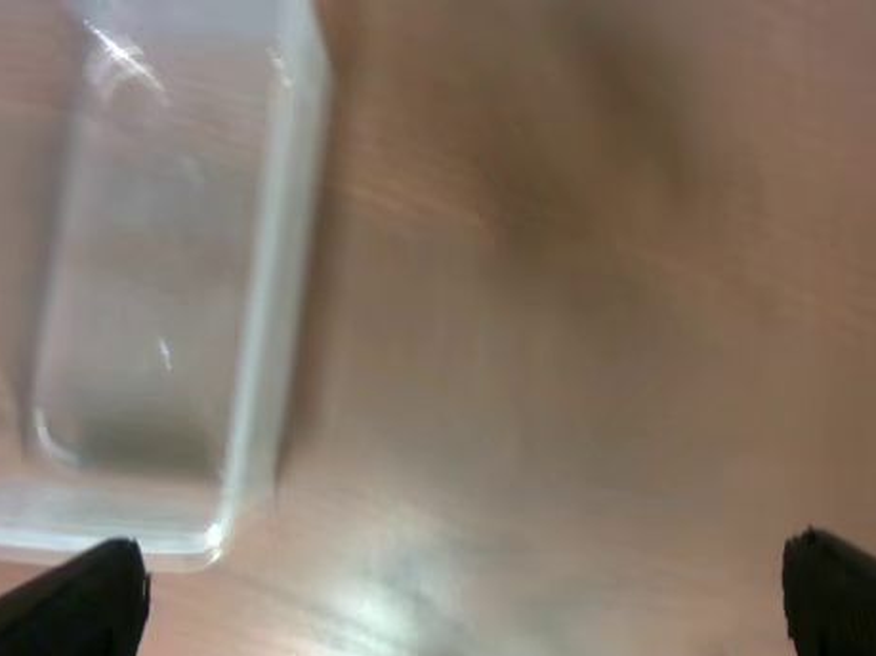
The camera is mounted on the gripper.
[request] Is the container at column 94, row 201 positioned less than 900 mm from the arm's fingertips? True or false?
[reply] True
